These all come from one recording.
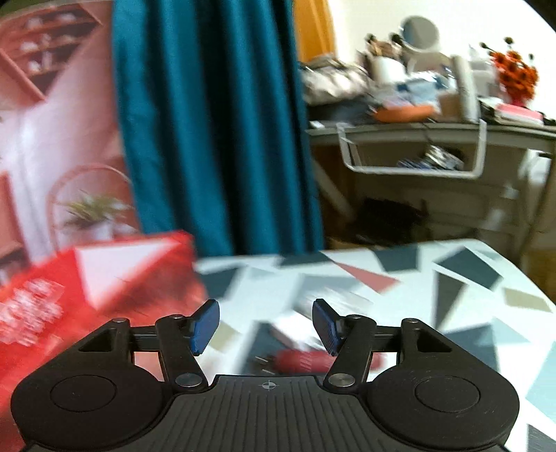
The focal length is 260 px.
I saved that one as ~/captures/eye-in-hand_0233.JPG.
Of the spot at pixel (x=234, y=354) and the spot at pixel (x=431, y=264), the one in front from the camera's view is the spot at pixel (x=234, y=354).
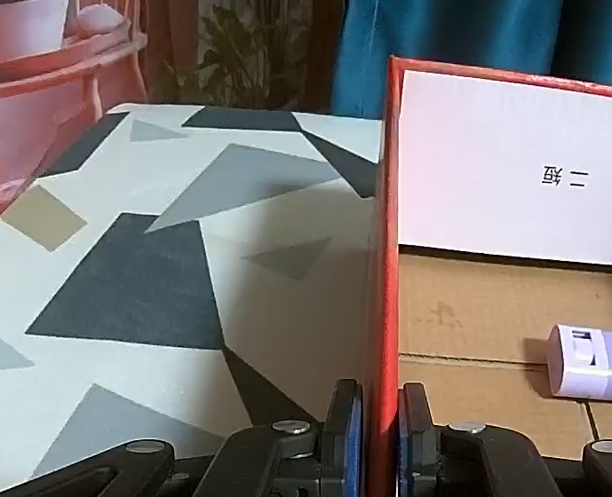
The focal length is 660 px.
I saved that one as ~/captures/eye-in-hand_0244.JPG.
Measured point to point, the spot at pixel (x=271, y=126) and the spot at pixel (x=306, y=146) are 0.048 m apart.
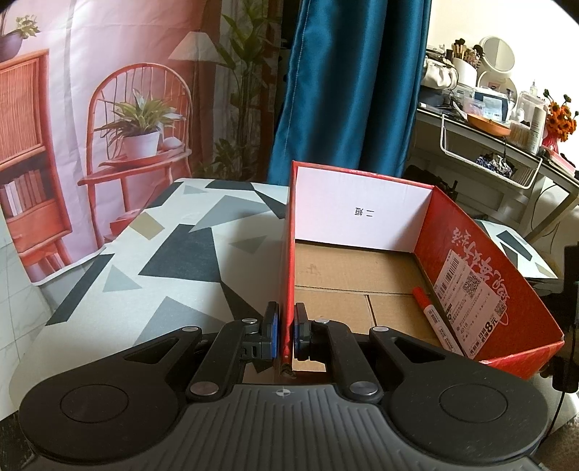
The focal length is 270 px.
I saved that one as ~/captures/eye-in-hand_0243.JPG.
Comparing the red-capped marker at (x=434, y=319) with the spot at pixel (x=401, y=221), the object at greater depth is the spot at pixel (x=401, y=221).
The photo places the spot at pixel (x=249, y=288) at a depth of 0.304 m.
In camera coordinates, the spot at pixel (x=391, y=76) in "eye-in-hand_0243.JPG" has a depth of 0.602 m.
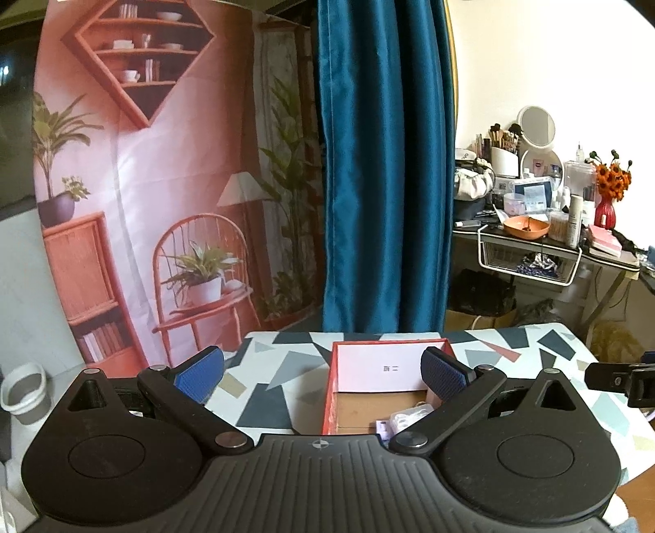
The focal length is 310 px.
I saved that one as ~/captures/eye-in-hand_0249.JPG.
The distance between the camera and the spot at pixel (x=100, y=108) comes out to 0.570 m.
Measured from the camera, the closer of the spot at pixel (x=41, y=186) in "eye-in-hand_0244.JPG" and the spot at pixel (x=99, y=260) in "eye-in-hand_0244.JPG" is the spot at pixel (x=99, y=260) in "eye-in-hand_0244.JPG".
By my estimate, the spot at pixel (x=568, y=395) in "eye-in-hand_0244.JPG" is 0.270 m from the camera.
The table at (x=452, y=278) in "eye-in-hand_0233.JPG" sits 0.329 m from the camera.
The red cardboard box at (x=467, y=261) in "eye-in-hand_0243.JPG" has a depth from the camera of 0.244 m.
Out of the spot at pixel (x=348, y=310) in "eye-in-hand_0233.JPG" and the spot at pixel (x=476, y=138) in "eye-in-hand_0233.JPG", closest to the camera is the spot at pixel (x=348, y=310) in "eye-in-hand_0233.JPG".
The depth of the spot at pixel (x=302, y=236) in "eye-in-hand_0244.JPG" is 0.413 m.
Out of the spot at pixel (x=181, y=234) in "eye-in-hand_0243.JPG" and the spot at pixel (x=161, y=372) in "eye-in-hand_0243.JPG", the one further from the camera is the spot at pixel (x=181, y=234) in "eye-in-hand_0243.JPG".
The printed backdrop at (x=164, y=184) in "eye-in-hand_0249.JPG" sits 0.806 m from the camera.
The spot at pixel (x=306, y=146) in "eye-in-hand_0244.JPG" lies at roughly 0.535 m from the camera.
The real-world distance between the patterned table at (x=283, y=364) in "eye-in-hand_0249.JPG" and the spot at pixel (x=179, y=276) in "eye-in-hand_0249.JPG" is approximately 0.494 m.
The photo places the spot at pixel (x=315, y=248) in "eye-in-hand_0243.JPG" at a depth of 0.372 m.
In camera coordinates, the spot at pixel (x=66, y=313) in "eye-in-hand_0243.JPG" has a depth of 0.216 m.
